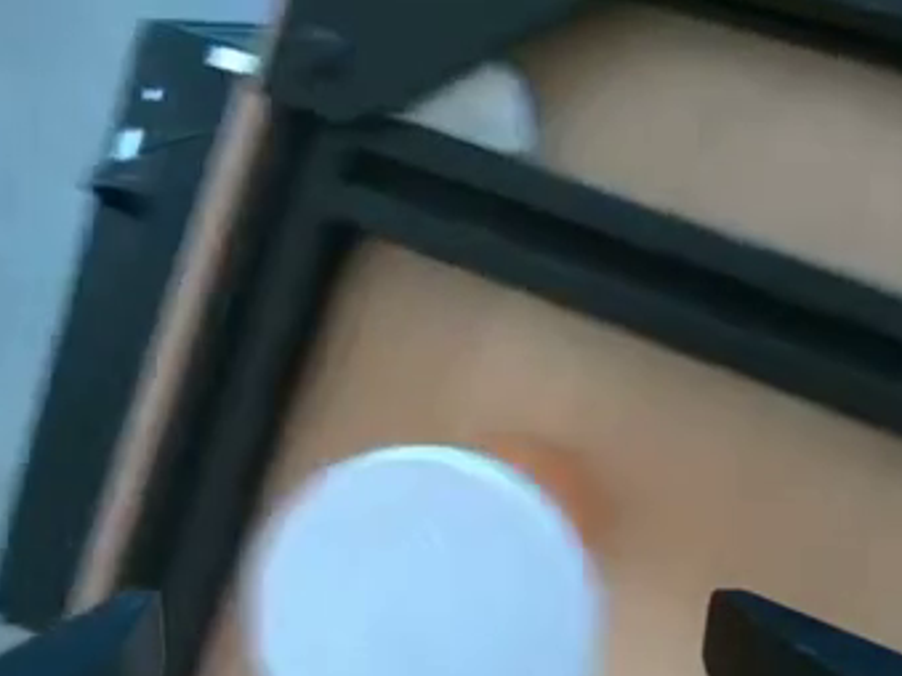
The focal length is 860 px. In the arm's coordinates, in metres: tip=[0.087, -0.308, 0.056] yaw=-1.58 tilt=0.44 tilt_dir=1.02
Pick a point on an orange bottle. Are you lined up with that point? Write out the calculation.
Orange bottle: pixel (429, 650)
Spot straight below the gripper: (445, 614)
Offset right in the image ≈ -0.002 m
Offset up in the image ≈ -0.005 m
Image right, in the arm's axes = (cos(yaw), sin(yaw)) = (cos(-1.58), sin(-1.58)) = (-0.009, -1.000)
Image up, in the arm's axes = (-sin(yaw), cos(yaw)) = (1.000, -0.009)
Move = offset right × image right + offset up × image up = -0.002 × (-0.009, -1.000) + (-0.005) × (1.000, -0.009) = (-0.005, 0.002) m
Target = tip + move = (0.087, -0.308) + (-0.005, 0.002) = (0.082, -0.306) m
Distance to move = √((-0.005)² + 0.002²) = 0.005 m
Lined up (within 0.02 m)? 0.005 < 0.02, so yes
